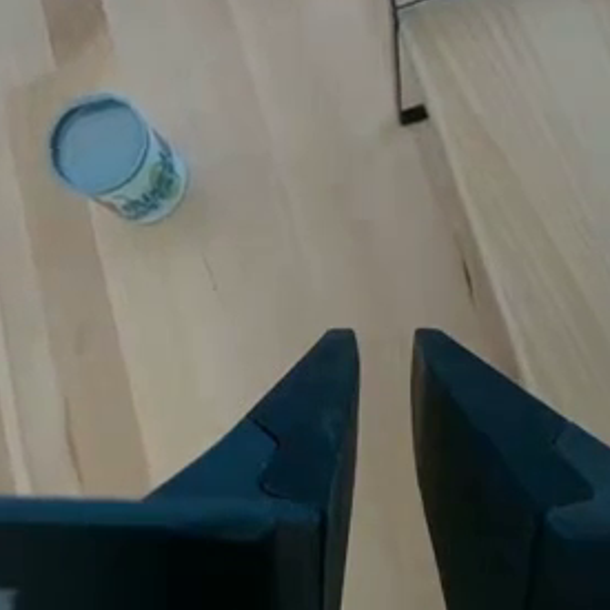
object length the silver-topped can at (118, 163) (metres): 0.097
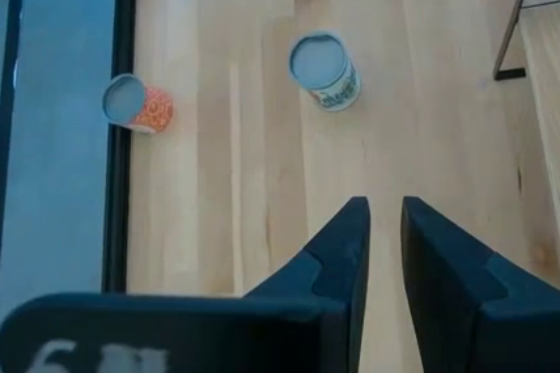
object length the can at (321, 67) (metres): 0.096
